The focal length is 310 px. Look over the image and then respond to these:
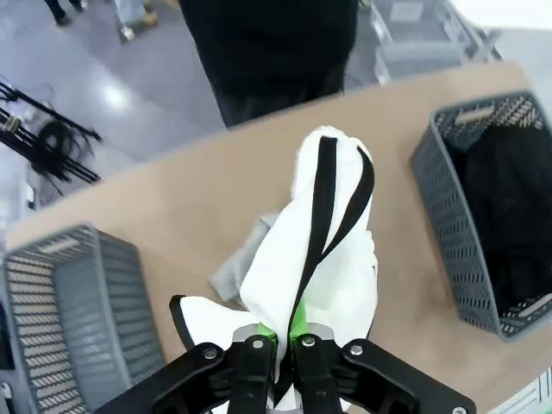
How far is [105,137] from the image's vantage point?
154.3 cm

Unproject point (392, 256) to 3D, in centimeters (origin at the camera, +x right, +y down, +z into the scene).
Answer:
(17.3, 7.1, 42.9)

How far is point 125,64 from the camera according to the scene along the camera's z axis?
1642 millimetres

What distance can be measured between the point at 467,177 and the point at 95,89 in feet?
6.583

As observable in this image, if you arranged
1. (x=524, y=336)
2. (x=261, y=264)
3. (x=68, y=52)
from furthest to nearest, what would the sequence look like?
(x=68, y=52), (x=524, y=336), (x=261, y=264)

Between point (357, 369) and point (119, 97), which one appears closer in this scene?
point (357, 369)

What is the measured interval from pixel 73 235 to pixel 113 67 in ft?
5.729

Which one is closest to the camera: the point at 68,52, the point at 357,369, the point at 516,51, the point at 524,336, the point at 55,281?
the point at 357,369

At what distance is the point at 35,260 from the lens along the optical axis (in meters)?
0.415

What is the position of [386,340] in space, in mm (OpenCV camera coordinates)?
(162, 191, 403)

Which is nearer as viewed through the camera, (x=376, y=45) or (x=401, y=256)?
(x=401, y=256)

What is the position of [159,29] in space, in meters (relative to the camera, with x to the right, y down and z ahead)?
(-0.740, -1.143, 1.673)

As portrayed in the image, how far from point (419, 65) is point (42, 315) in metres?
1.826

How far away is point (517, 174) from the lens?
297mm

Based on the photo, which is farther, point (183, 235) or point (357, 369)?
point (183, 235)

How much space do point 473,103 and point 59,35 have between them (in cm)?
280.4

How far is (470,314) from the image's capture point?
1.158ft

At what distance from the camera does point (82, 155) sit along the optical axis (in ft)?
5.034

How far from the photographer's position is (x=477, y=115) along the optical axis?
15.08 inches

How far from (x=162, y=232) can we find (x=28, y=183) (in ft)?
5.246

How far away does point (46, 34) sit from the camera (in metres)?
1.837

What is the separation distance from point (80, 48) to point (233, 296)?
7.474 feet

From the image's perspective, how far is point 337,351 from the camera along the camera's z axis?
10.1cm
